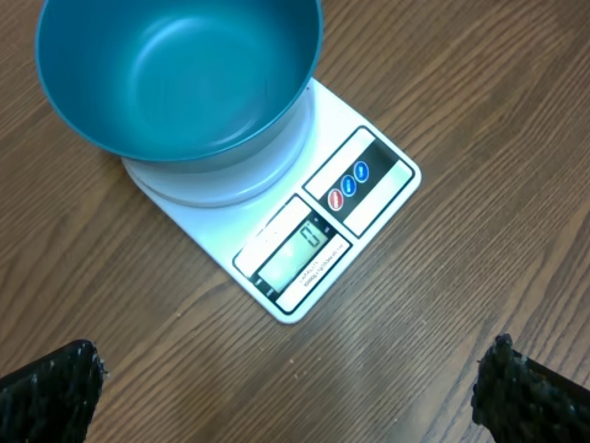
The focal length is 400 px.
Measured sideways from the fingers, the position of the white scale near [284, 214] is 7 mm to the left.
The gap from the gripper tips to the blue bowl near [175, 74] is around 253 mm.
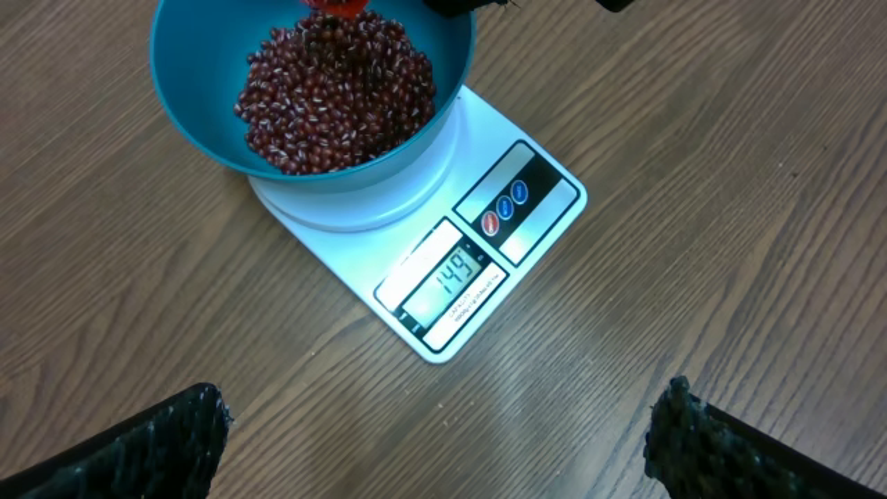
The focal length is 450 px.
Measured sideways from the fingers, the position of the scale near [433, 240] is 8 mm to the left.
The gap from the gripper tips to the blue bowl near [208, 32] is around 265 mm.
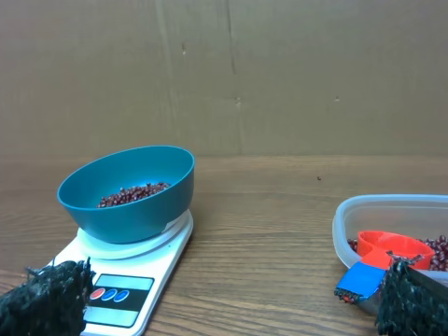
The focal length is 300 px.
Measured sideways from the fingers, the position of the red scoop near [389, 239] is 146 mm to the right.
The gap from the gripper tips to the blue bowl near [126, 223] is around 259 mm.
